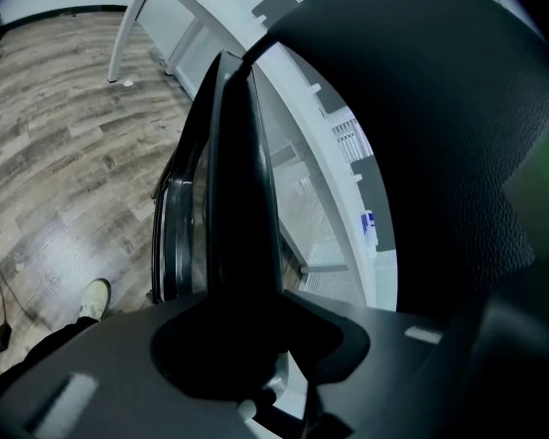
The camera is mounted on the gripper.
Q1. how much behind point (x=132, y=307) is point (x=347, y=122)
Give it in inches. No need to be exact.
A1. 11 in

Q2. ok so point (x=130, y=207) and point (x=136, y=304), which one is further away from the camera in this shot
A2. point (x=130, y=207)

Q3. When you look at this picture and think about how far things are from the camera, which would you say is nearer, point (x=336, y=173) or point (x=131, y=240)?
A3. point (x=336, y=173)

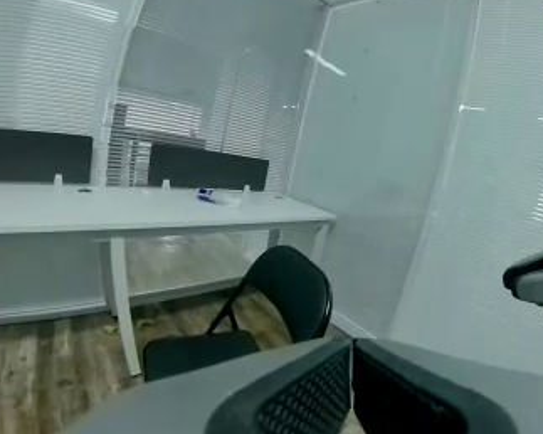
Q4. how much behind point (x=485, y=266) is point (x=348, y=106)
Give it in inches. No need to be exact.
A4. 26 in

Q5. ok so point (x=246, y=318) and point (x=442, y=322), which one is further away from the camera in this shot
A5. point (x=246, y=318)

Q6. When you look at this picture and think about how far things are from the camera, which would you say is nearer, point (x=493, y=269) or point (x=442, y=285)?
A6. point (x=493, y=269)

